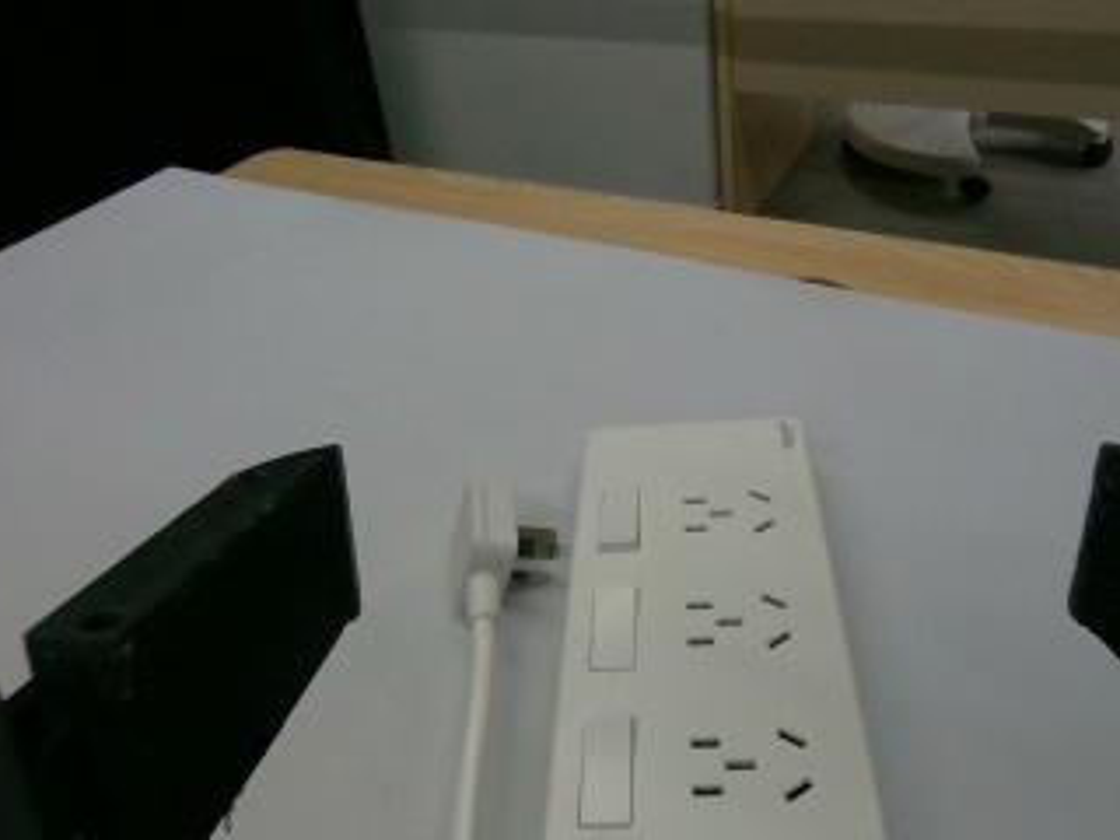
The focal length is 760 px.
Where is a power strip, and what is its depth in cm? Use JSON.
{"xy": [708, 712], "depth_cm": 21.2}
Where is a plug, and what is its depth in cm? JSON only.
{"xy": [491, 540], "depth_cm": 25.5}
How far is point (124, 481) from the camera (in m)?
0.34
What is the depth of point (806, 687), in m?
0.21
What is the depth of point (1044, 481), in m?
0.29
